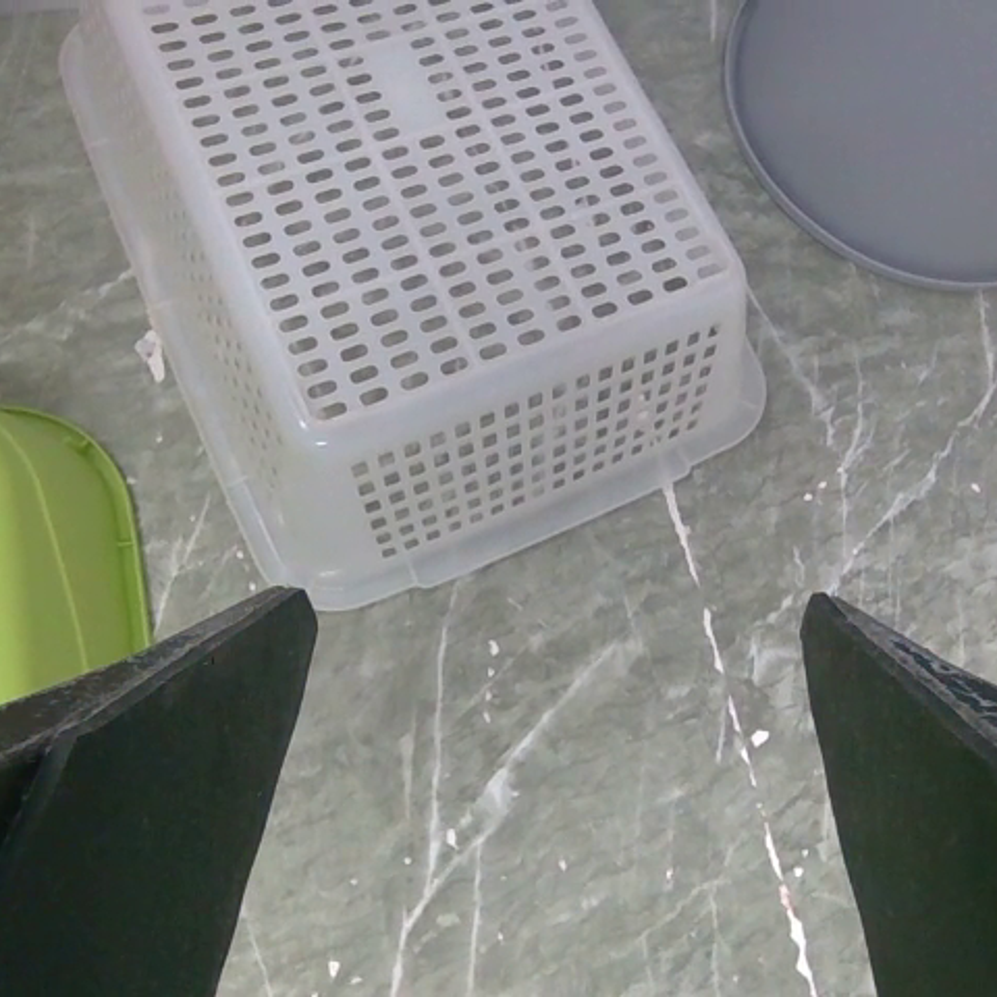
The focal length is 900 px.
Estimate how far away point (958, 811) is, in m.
0.09
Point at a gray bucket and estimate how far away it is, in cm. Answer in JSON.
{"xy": [950, 123], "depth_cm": 41.3}
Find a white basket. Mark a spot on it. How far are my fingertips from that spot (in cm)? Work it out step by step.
Where the fingertips would meet: pixel (552, 609), depth ≈ 14.9 cm
White basket: pixel (435, 260), depth ≈ 34.6 cm
Ahead = object depth - fingertip depth = 34.6 - 14.9 = 19.7 cm
Right of the fingertips ≈ -5.4 cm
Down from the fingertips ≈ -11.1 cm
Total distance = sqrt(ahead^2 + right^2 + down^2) = sqrt(19.7^2 + (-5.4)^2 + (-11.1)^2) = 23.2 cm
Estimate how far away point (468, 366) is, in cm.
33.4
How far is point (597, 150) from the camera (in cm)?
37.2
